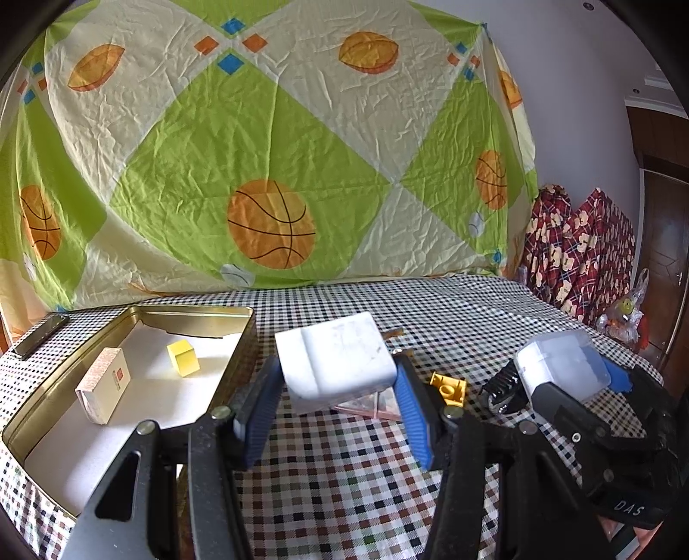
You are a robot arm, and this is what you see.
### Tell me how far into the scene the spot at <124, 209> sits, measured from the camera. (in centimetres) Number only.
33.3

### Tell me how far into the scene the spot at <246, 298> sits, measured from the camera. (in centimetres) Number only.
45.6

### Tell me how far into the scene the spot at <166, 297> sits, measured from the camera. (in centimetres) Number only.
43.9

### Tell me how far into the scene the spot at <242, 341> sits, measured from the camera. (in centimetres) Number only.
24.3

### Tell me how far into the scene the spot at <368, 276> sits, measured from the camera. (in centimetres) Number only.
53.8

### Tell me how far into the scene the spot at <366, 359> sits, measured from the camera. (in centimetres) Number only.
10.9

